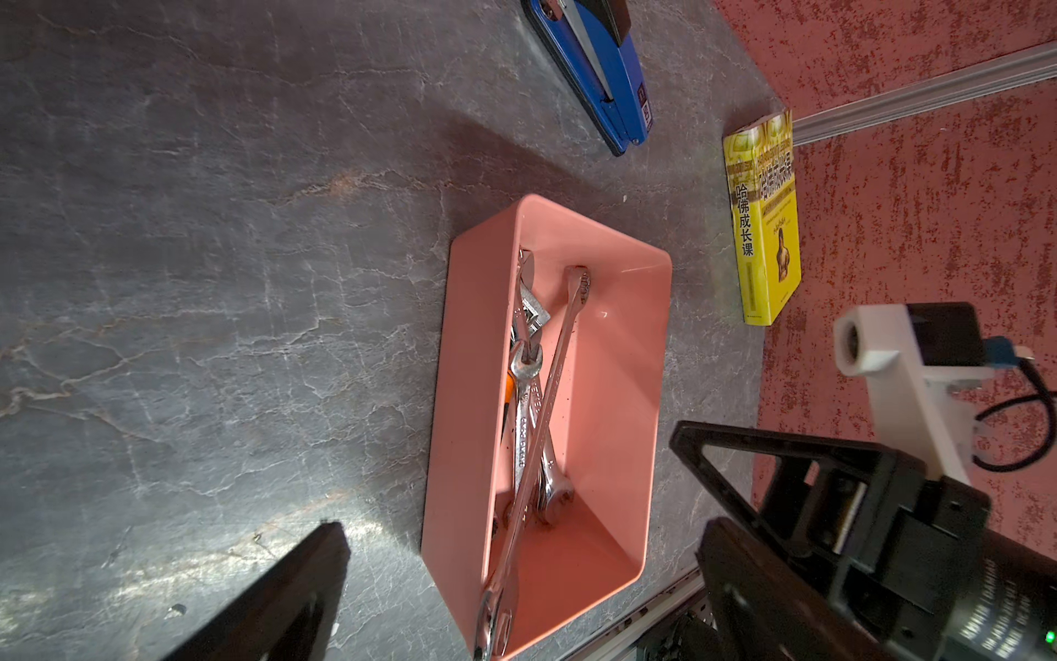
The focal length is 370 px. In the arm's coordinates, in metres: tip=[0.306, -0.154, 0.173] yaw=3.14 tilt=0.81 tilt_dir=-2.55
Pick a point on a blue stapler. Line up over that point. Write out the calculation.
Blue stapler: at (594, 75)
Going straight down, the gripper lands at: (342, 407)
Offset right in the picture ≈ 0.209 m
Offset up in the picture ≈ 0.245 m
Picture right, in the arm's axes = (cos(yaw), sin(yaw)) = (cos(3.14), sin(3.14)) = (-1.000, 0.002)
Picture up, in the arm's axes = (-sin(yaw), cos(yaw)) = (-0.002, -1.000)
Move = offset right × picture right + offset up × picture up = 0.209 × (-1.000, 0.002) + 0.245 × (-0.002, -1.000) = (-0.209, -0.245) m
Target = tip + move = (0.306, -0.154) + (-0.209, -0.245) = (0.097, -0.399) m
Distance to move = √((-0.209)² + (-0.245)²) = 0.322 m
Lined up already (within 0.02 m)? 0.322 ≥ 0.02, so no
